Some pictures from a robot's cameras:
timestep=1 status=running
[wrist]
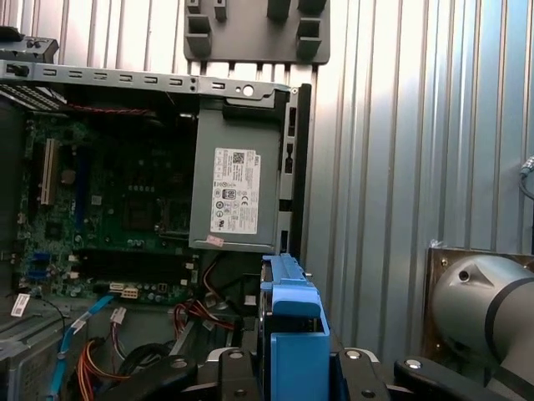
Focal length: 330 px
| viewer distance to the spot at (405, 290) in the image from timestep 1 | 470 mm. |
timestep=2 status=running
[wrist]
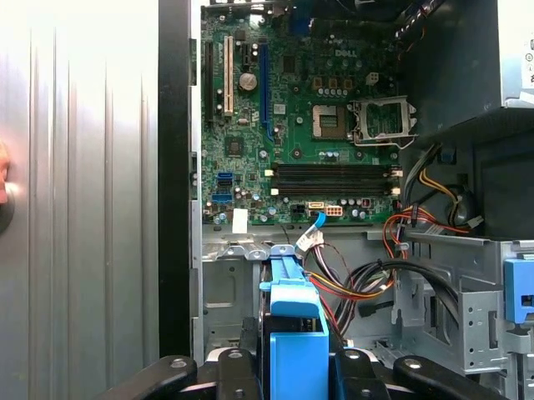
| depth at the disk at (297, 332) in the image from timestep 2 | 115 mm. |
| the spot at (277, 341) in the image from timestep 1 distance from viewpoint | 116 mm. |
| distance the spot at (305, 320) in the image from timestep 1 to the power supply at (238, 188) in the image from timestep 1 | 195 mm. |
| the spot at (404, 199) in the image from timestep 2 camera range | 385 mm. |
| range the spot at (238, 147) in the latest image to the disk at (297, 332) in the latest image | 280 mm. |
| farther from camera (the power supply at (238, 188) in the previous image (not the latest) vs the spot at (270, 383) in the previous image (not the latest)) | The power supply at (238, 188) in the previous image (not the latest). |
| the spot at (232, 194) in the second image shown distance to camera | 366 mm. |
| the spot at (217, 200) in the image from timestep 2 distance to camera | 361 mm. |
